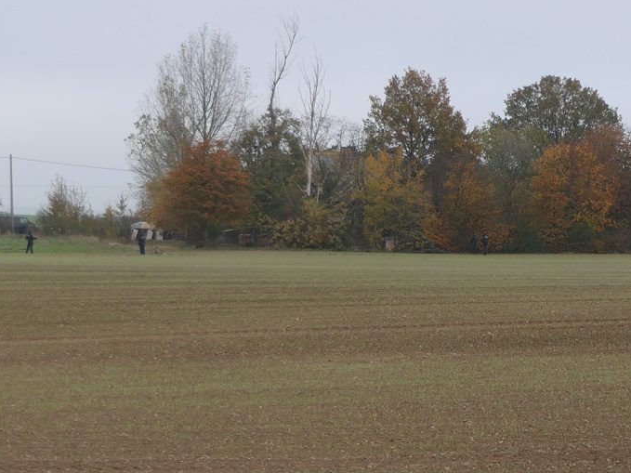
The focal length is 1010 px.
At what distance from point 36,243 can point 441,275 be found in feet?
135

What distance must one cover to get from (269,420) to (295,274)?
91.5ft

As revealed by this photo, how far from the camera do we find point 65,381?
17.0m

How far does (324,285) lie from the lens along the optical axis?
3415 centimetres

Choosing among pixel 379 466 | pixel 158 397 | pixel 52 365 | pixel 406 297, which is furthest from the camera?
pixel 406 297

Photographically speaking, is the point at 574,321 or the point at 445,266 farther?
the point at 445,266

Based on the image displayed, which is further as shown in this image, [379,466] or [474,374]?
[474,374]

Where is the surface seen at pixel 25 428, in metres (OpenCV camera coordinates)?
(-3.50, 2.37, 13.01)

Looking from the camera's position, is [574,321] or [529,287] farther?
[529,287]

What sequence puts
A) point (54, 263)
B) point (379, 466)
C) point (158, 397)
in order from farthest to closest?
point (54, 263)
point (158, 397)
point (379, 466)

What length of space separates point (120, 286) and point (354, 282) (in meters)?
7.96

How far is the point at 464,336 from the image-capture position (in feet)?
69.9

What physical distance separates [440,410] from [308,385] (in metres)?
3.09

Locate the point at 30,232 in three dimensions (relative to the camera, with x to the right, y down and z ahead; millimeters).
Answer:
(-17386, -190, 65870)

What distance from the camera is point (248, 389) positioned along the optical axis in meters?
15.8

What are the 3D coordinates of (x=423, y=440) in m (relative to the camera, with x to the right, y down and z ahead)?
(1.25, 2.38, 11.63)

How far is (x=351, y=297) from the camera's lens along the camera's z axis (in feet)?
97.5

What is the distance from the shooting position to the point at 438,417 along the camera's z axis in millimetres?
13055

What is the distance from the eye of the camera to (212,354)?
1989 centimetres

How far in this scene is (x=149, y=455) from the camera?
11261 millimetres

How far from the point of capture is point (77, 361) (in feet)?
63.2

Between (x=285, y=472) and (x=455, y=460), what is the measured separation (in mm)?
1797

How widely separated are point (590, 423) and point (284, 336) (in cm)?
1036
